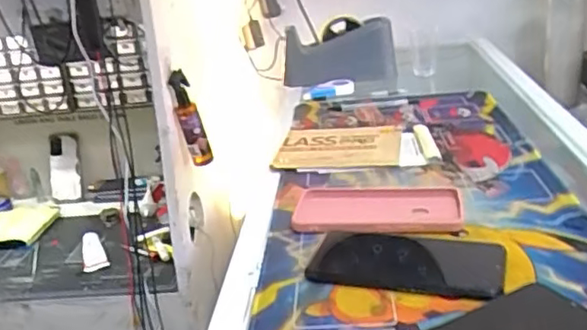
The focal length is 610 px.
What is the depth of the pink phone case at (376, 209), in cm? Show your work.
Opposite edges: (293, 210), (463, 209)
Actual span: about 16.9 cm
Apparent span = sqrt((463 - 293)^2 + (210 - 209)^2) = 170 px
Depth = focal length * actual span / apparent span = 610 * 16.9 / 170 = 60.6 cm
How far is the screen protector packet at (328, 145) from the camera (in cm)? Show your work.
Opposite edges: (278, 151), (400, 145)
Actual span: about 15.7 cm
Apparent span = sqrt((400 - 278)^2 + (151 - 145)^2) = 122 px
Depth = focal length * actual span / apparent span = 610 * 15.7 / 122 = 78.5 cm
